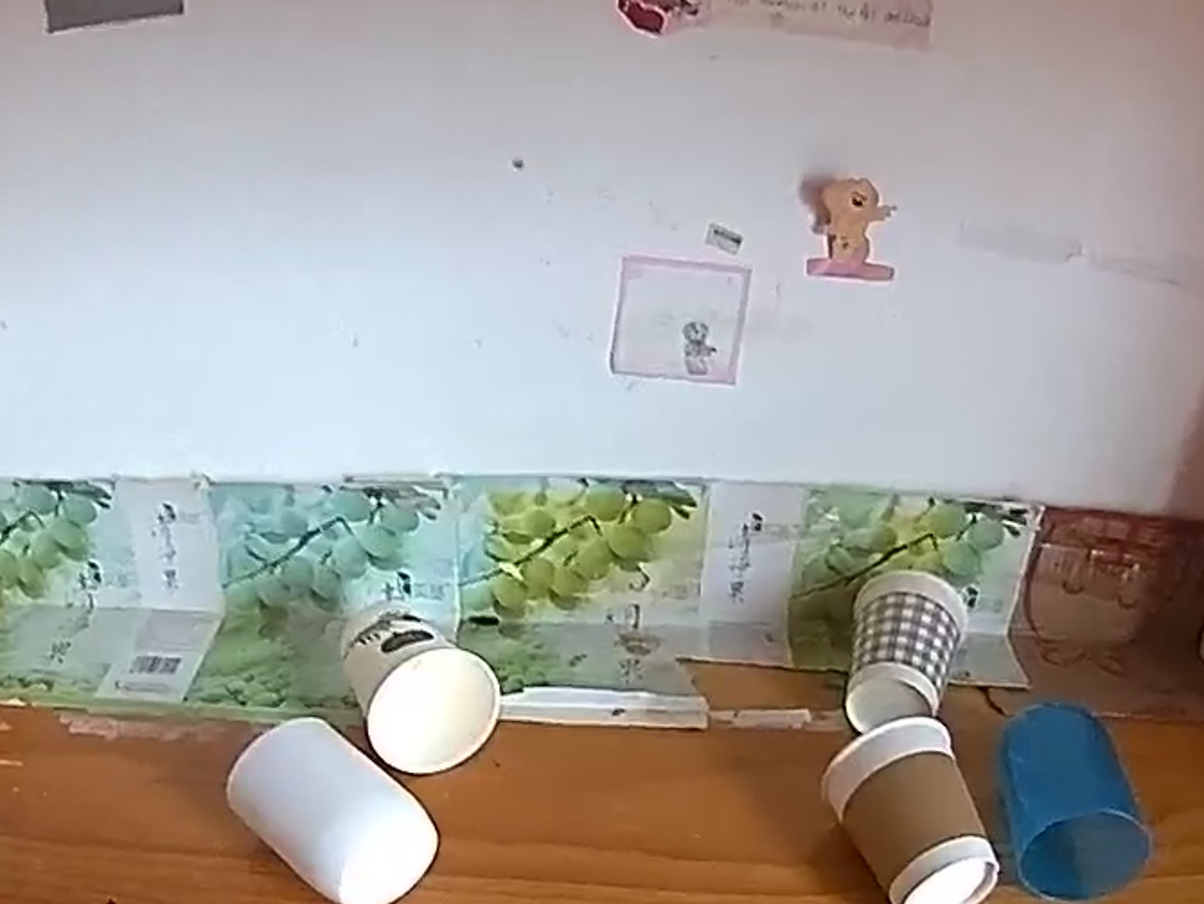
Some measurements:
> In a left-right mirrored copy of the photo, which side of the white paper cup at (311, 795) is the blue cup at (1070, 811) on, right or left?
left
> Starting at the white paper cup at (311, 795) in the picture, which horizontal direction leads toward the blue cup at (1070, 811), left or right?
right
